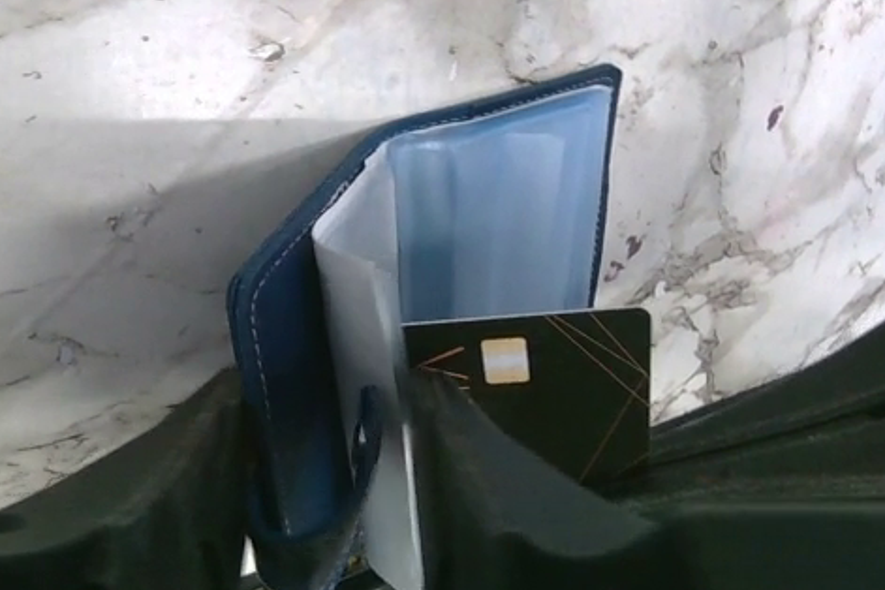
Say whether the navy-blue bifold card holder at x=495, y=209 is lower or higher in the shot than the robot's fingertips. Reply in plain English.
In the shot, the navy-blue bifold card holder at x=495, y=209 appears higher than the robot's fingertips.
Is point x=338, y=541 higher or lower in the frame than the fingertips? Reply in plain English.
Point x=338, y=541 is lower in the frame.
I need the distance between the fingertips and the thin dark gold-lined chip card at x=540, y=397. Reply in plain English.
Straight-line range from the fingertips to the thin dark gold-lined chip card at x=540, y=397: 4.2 centimeters.
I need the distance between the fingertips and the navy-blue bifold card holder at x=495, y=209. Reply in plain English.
Straight-line range from the fingertips to the navy-blue bifold card holder at x=495, y=209: 7.5 centimeters.
